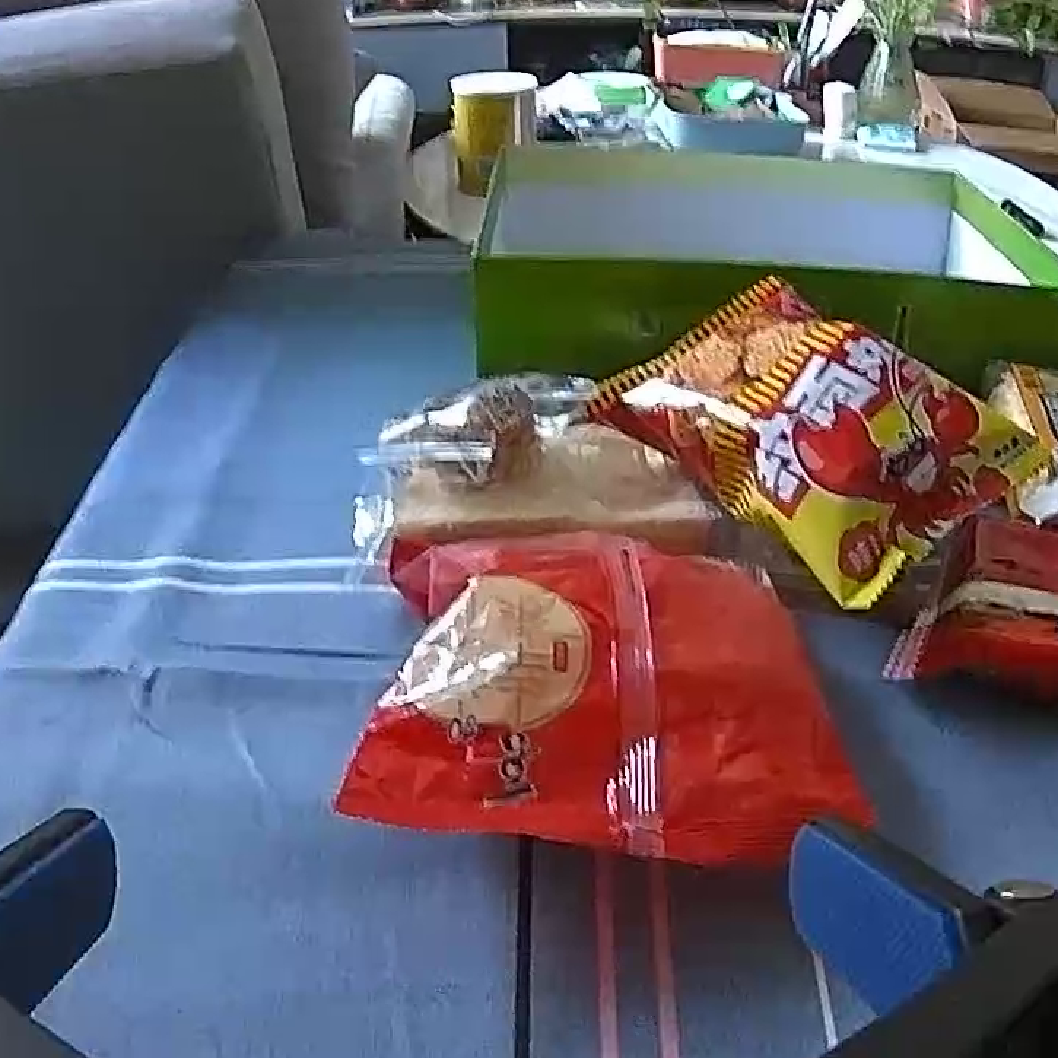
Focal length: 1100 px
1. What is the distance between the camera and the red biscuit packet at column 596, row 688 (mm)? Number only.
275
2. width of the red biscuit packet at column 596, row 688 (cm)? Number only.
11.4
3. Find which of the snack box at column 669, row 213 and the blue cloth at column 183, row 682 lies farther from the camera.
snack box
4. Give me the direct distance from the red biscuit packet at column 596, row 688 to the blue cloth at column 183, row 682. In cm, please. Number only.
13.6
